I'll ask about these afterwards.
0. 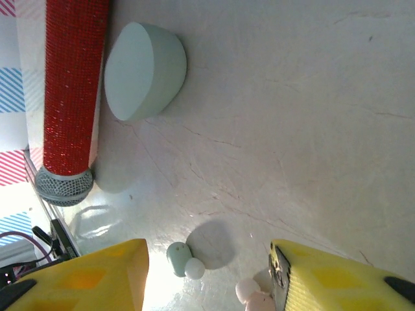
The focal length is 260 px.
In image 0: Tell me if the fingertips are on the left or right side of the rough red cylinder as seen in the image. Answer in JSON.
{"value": "right"}
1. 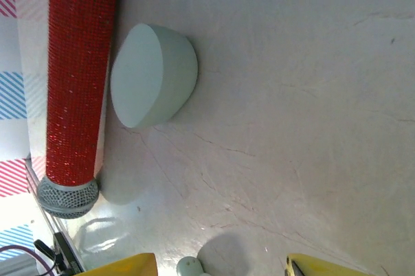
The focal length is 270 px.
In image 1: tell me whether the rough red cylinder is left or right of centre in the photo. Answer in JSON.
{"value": "left"}
